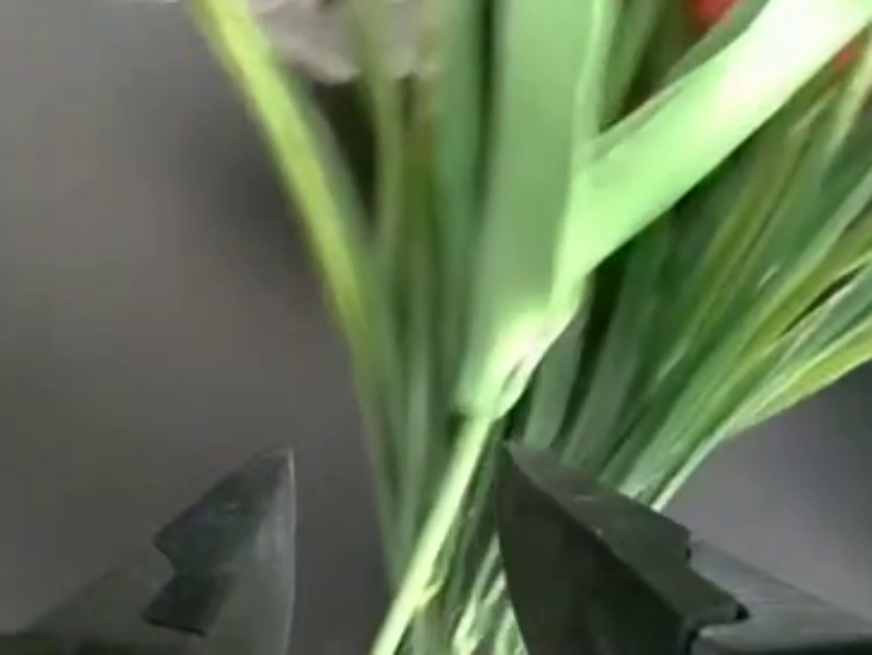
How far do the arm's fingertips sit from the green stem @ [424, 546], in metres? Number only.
0.029

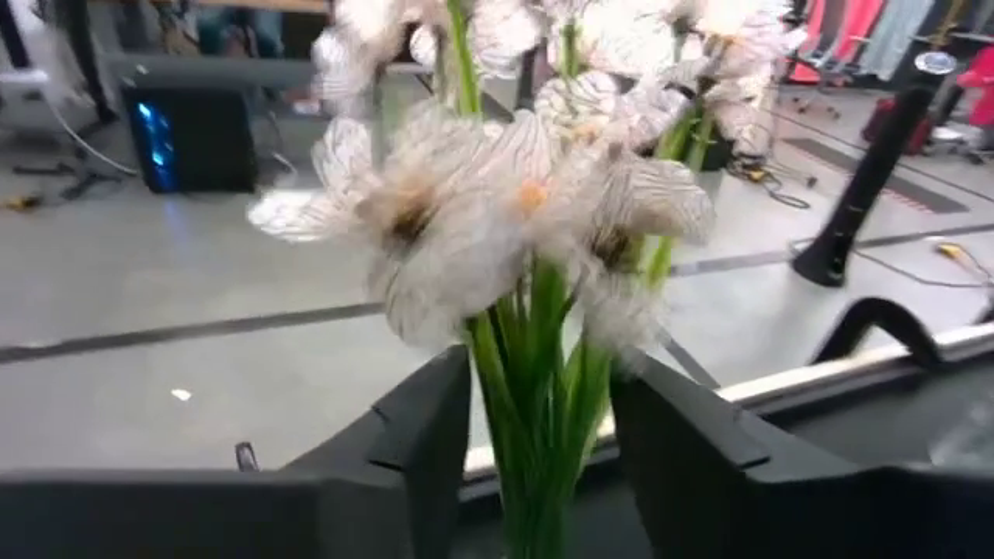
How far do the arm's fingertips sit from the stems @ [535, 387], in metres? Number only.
0.005

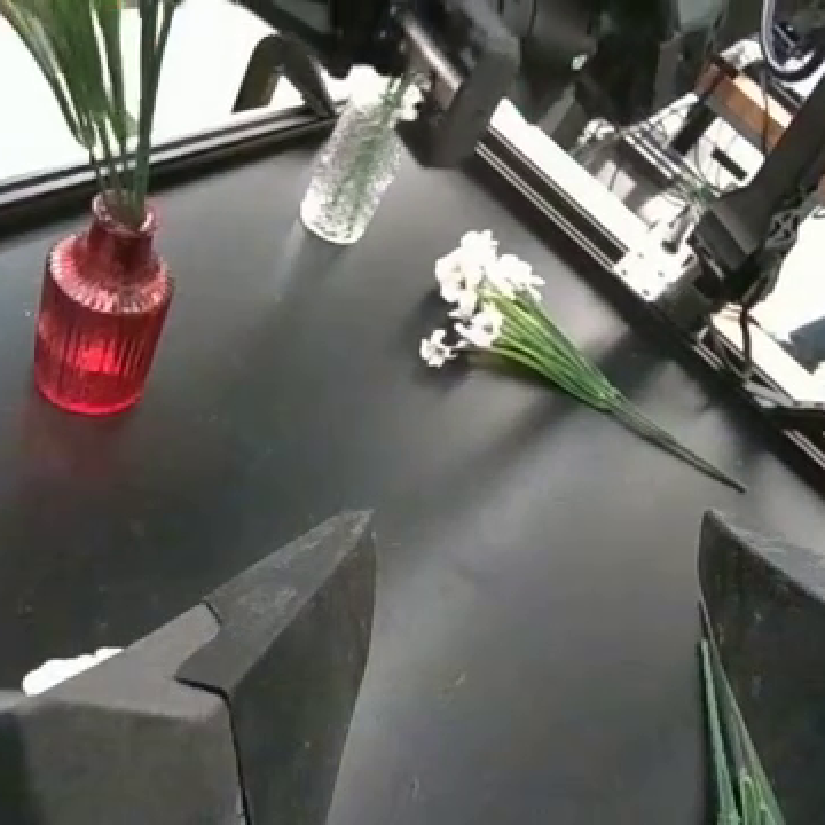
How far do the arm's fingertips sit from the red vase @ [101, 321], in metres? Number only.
0.331

